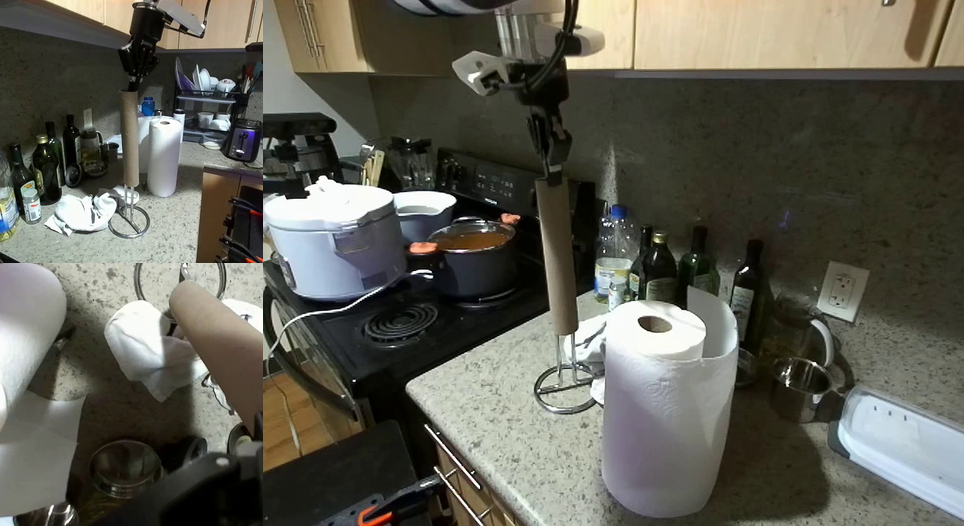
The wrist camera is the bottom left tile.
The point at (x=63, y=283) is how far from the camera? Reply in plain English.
The distance between the lens and the point at (x=63, y=283) is 54.1 cm.
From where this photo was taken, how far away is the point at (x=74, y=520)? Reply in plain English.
The point at (x=74, y=520) has a depth from the camera of 67.3 cm.
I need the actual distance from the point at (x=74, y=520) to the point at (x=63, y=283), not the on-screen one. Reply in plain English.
Straight-line distance, the point at (x=74, y=520) to the point at (x=63, y=283): 40.0 cm.
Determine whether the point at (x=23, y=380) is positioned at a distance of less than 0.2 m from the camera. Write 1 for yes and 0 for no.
0
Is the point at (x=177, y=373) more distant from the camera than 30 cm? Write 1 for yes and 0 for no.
1
